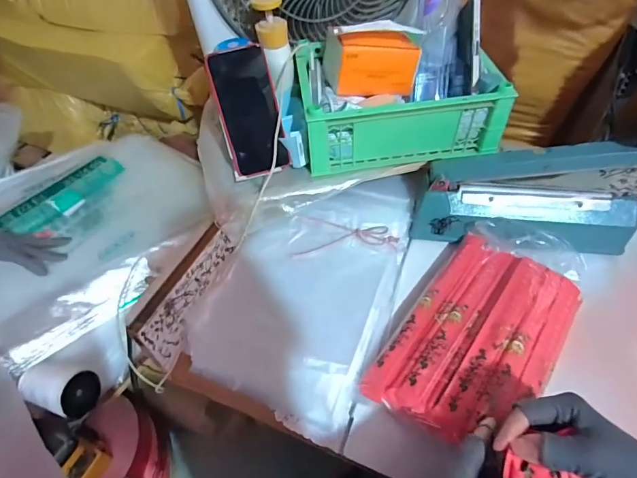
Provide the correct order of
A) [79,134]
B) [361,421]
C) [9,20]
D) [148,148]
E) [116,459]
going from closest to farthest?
[361,421]
[116,459]
[148,148]
[9,20]
[79,134]

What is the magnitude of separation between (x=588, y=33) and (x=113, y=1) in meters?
1.090

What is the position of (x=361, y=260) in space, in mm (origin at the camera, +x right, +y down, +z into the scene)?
(61, 30, 547)

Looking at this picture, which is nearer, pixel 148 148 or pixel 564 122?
pixel 148 148

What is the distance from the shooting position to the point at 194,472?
0.854 meters

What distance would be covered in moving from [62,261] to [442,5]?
782mm

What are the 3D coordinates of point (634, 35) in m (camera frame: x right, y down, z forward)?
(0.478, -0.307, 0.588)

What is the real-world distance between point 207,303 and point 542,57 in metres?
0.891

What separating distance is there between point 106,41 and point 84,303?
2.440 ft

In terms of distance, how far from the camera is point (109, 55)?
1034mm

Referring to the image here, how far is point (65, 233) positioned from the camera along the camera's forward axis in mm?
779

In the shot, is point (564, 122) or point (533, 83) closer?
point (533, 83)

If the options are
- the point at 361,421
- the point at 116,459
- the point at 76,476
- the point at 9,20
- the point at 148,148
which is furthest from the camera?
the point at 9,20

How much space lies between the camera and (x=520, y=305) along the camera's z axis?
19.07 inches

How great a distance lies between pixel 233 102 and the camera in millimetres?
519

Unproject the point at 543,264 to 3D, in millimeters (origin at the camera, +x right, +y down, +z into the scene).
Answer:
(310, 35, 535)

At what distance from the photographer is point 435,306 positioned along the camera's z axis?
1.653ft

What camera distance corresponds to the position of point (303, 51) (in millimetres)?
593

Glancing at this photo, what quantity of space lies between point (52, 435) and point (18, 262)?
312 mm

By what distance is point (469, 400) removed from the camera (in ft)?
1.353

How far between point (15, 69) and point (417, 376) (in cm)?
146.8

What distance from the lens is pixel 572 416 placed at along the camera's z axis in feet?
1.092

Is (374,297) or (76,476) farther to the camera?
(76,476)
